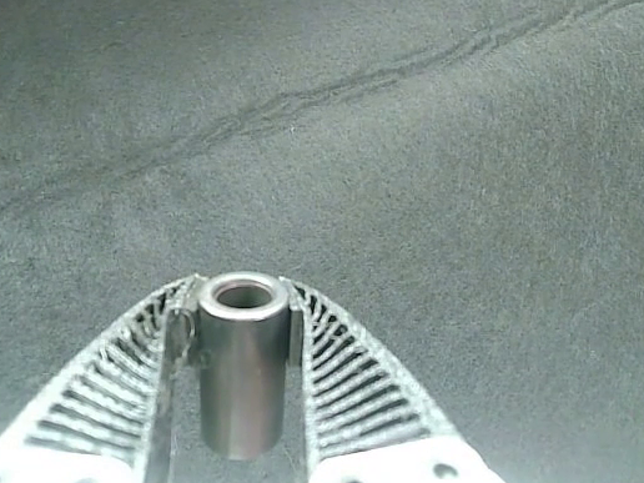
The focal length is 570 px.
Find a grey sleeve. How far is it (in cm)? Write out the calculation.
Position in the image: (242, 378)
Endpoints: (229, 459), (248, 272)
Apparent span = √((248 − 229)² + (459 − 272)²) = 188 px
Actual span ≈ 4.3 cm
Distance from the camera = focal length × actual span ÷ apparent span = 570 × 4.3 ÷ 188 = 13.0 cm
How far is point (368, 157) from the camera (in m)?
0.28
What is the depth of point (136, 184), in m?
0.26
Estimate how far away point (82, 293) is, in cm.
23.3
